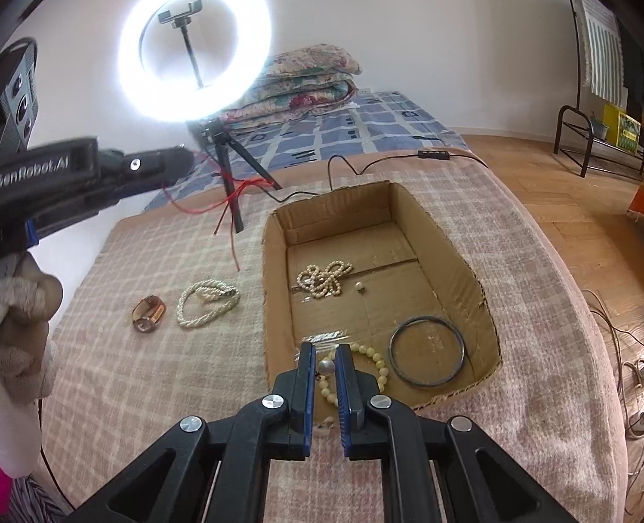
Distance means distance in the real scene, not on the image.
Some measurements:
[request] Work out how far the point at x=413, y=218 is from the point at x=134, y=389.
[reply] Estimated: 41.0 cm.
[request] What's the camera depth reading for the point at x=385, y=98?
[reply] 113.2 cm from the camera.
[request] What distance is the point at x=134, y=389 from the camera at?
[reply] 24.7 cm.
